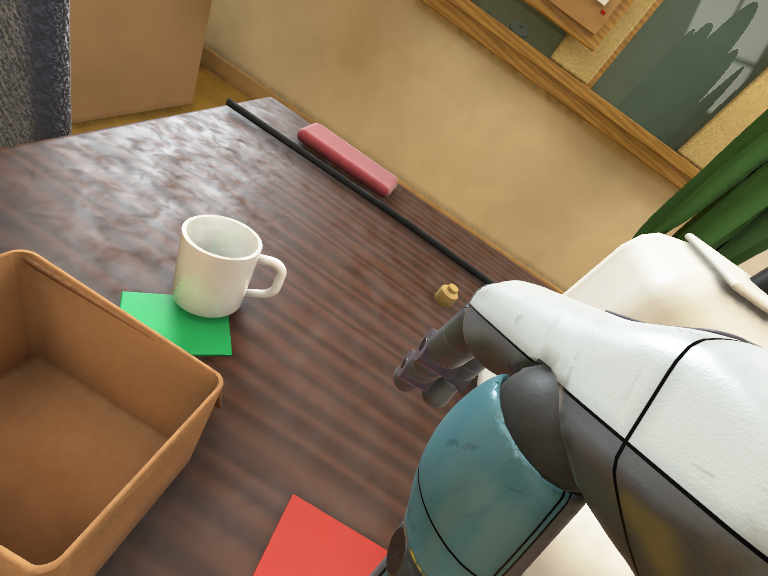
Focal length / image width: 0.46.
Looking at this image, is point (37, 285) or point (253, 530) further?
point (253, 530)

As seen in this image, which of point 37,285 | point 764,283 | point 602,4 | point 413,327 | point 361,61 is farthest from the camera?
point 361,61

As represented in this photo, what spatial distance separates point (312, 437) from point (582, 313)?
13.85 inches

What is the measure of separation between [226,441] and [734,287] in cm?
49.1

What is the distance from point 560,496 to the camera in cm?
8.3

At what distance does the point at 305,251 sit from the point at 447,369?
1.422ft

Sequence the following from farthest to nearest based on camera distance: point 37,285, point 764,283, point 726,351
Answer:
point 764,283
point 37,285
point 726,351

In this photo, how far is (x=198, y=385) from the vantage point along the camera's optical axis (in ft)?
0.853

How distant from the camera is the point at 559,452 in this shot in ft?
0.267

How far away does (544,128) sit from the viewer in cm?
226.8

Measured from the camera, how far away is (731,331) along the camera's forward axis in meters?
0.348

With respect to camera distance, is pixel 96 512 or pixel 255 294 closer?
pixel 96 512

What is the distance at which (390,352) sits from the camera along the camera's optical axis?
0.531m

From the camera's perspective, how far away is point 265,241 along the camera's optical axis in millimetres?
559

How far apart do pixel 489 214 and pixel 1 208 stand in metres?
2.566

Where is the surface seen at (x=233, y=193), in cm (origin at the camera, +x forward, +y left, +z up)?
(59.8, 24.3, 15.3)

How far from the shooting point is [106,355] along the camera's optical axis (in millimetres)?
278

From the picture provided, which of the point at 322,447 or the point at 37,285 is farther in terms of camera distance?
the point at 322,447

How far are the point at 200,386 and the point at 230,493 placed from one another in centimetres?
12.3

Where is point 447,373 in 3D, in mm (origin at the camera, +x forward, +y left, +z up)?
(201, -34, -46)

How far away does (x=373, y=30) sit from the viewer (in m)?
2.249

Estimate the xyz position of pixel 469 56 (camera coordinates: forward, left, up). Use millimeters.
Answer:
(2183, -505, 1366)

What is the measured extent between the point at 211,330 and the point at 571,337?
399 mm
